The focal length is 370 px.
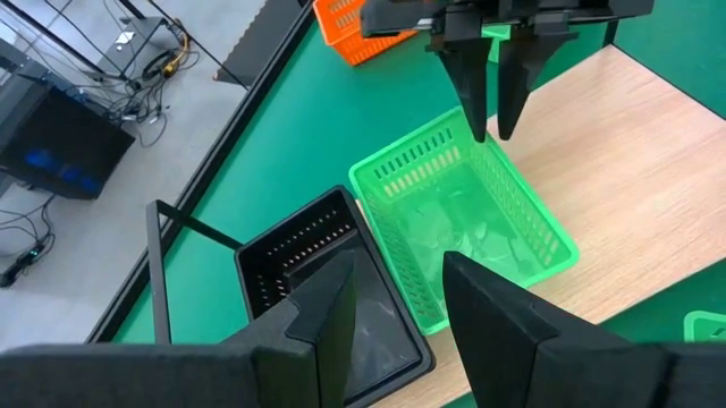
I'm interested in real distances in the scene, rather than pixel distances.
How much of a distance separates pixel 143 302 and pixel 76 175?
6.786 ft

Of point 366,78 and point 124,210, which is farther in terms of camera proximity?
point 124,210

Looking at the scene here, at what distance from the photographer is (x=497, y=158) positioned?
0.278 m

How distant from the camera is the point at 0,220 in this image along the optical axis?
91.99 inches

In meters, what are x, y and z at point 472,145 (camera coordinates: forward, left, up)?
(0.325, -0.094, 0.055)

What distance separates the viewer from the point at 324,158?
469 millimetres

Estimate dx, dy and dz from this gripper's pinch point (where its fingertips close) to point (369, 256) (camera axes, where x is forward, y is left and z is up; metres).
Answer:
(0.221, 0.007, -0.025)

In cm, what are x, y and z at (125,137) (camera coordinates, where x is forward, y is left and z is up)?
(221.1, 146.3, 42.6)

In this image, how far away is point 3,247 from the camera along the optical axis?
87.86 inches

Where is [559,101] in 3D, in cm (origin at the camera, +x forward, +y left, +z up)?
(34.1, -18.1, 10.0)

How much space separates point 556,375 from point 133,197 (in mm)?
2360

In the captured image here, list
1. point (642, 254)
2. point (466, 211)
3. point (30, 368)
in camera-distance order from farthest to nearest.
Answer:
point (466, 211) > point (642, 254) > point (30, 368)

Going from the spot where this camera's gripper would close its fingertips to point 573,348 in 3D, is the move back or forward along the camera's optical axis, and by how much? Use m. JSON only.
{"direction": "back", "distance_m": 0.057}

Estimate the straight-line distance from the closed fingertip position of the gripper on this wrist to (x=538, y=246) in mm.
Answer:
204

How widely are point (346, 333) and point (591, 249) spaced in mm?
263

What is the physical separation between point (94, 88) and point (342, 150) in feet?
8.910

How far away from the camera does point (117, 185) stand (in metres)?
2.119

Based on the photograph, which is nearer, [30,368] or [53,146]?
[30,368]

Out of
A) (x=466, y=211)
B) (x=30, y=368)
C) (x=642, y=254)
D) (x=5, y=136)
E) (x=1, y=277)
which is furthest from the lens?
(x=1, y=277)

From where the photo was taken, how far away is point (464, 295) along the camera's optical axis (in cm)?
8.7

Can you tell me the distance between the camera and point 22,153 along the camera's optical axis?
1.815 m

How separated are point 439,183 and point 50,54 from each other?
3.102m

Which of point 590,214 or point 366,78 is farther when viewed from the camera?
point 366,78

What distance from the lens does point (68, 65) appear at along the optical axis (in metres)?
2.401

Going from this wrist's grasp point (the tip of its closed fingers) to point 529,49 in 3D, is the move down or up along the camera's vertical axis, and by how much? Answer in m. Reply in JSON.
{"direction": "up", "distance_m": 0.125}

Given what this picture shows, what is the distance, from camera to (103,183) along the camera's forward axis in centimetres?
216.5

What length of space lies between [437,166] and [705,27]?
298 millimetres
